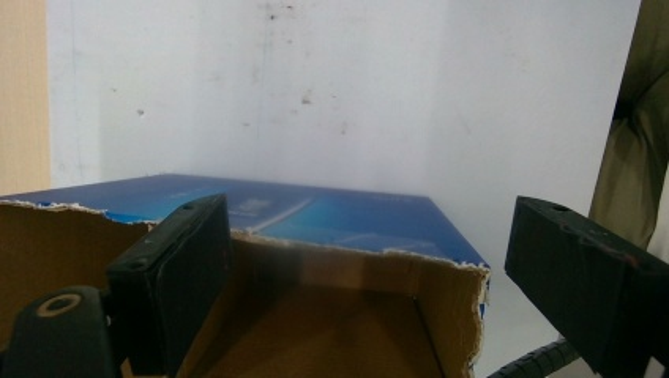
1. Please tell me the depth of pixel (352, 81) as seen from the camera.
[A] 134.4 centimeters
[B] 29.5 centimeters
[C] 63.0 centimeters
B
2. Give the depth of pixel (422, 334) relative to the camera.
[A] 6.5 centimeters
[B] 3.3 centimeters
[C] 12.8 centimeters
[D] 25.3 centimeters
D
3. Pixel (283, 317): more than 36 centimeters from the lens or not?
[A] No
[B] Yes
A
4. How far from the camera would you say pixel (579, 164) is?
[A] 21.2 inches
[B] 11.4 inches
B
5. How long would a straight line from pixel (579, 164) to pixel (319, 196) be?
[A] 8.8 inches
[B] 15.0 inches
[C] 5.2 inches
A
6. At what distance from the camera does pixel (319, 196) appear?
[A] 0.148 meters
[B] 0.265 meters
B
